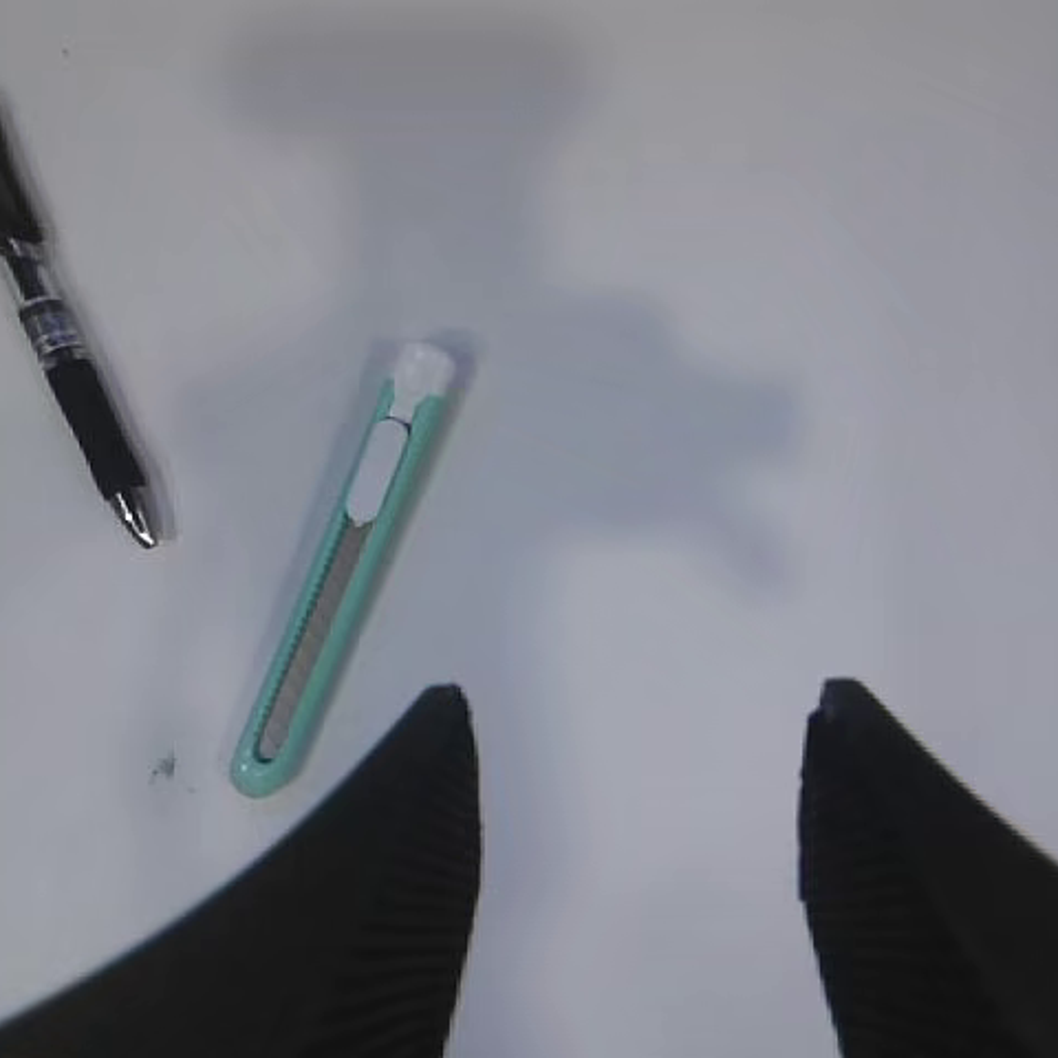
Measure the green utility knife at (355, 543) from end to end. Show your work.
Physical span ≈ 12.8 cm
Edge pixels: (254, 795), (435, 346)
Span in pixels = √((435 - 254)² + (795 - 346)²) = 484 px
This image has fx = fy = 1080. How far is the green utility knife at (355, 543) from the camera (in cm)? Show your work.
Depth = focal length · physical span / span in pixels = 1080 · 12.8 / 484 = 28.6 cm
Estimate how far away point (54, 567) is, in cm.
29.9
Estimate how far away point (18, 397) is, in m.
0.301
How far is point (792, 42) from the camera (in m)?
0.305
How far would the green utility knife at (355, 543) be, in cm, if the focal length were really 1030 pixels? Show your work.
Depth = focal length · physical span / span in pixels = 1030 · 12.8 / 484 = 27.2 cm
